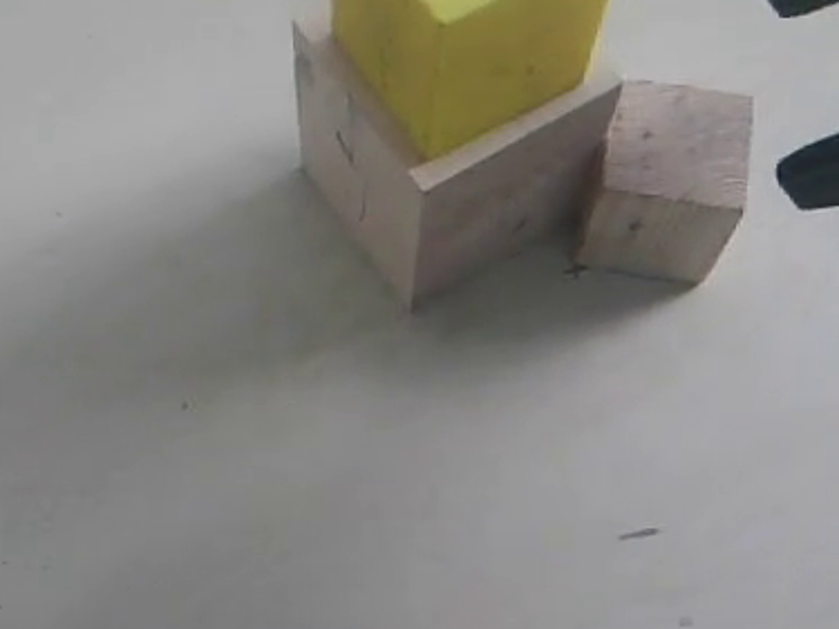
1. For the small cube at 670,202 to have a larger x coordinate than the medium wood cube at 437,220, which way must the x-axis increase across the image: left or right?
Right.
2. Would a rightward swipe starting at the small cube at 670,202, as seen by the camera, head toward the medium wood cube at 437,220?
No.
